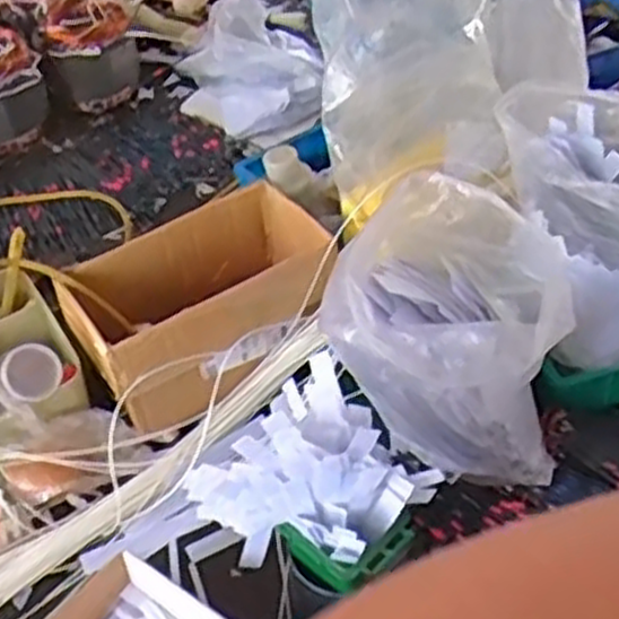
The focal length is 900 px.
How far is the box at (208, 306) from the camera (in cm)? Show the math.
Edges: (84, 351), (333, 234)
Actual span ≈ 30.7 cm
Apparent span = √((333 - 84)² + (351 - 234)²) = 275 px
Distance = focal length · actual span / apparent span = 900 · 30.7 / 275 = 100.5 cm
